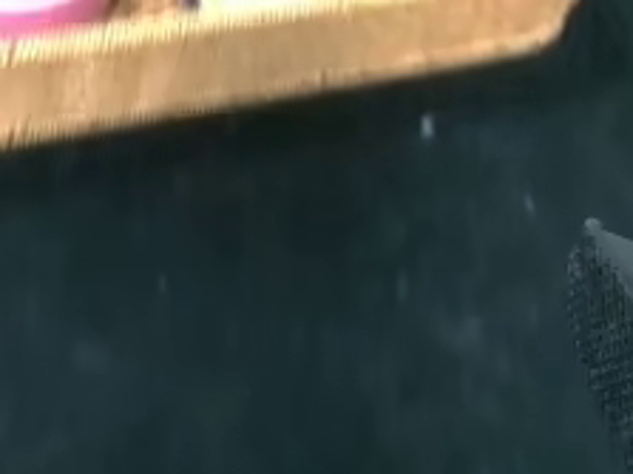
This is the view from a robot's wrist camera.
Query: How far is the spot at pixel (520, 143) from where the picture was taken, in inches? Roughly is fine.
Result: ~18 inches
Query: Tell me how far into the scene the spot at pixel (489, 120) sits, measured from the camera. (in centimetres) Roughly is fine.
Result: ~46 centimetres
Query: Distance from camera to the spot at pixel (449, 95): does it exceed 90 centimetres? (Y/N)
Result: N
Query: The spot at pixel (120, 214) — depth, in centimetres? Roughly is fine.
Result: ~40 centimetres
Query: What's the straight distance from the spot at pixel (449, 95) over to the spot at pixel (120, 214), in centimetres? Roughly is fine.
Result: ~17 centimetres
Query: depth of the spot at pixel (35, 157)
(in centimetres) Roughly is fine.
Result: ~40 centimetres
